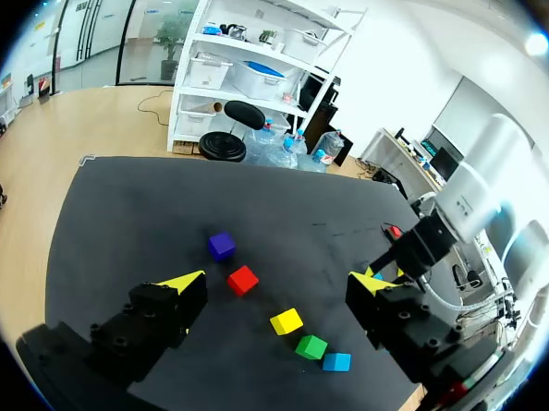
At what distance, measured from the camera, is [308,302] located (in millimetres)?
291

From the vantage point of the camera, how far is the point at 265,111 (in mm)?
1702

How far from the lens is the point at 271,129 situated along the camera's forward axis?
4.707 ft

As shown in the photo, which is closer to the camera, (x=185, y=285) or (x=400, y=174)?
(x=185, y=285)

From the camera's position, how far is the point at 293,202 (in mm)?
439

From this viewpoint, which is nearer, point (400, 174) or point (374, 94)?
point (374, 94)

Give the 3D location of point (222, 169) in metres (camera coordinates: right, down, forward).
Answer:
(-0.117, -0.080, 0.419)

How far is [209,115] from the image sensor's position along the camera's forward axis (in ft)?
4.23

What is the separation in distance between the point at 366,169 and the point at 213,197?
286.0cm

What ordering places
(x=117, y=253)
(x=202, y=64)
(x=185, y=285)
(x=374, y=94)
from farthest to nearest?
(x=374, y=94) → (x=202, y=64) → (x=117, y=253) → (x=185, y=285)

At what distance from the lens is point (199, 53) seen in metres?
1.00

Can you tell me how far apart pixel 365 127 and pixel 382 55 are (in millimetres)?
1079

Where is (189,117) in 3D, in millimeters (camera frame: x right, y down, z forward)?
(-648, -662, 1265)

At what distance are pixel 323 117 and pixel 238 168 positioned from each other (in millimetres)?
1659

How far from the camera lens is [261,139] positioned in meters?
1.34

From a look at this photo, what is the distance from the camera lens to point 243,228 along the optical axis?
0.34m

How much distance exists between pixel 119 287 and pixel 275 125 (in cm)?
167.3

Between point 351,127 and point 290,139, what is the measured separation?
1.53 meters

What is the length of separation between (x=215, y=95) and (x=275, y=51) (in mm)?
563

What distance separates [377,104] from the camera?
205.6 centimetres

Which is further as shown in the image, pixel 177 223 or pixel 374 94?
pixel 374 94

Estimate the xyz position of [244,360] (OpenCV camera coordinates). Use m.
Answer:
(-0.040, 0.206, 0.195)

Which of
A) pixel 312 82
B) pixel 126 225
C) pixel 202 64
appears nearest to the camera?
pixel 126 225
